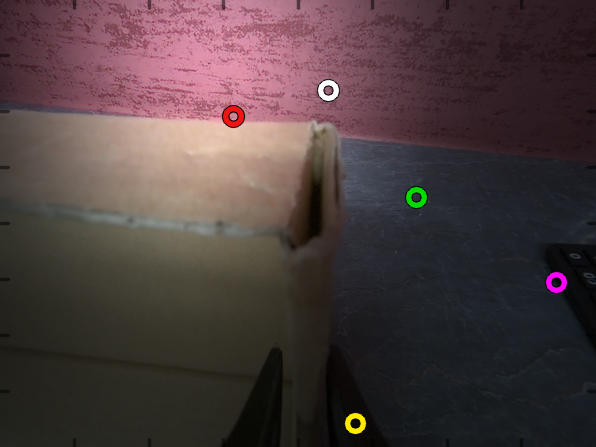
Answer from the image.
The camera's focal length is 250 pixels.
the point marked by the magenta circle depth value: 22 centimetres
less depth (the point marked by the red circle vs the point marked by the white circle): the point marked by the white circle
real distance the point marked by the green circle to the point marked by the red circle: 32 centimetres
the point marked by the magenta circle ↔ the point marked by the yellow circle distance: 27 centimetres
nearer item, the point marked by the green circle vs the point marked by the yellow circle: the point marked by the yellow circle
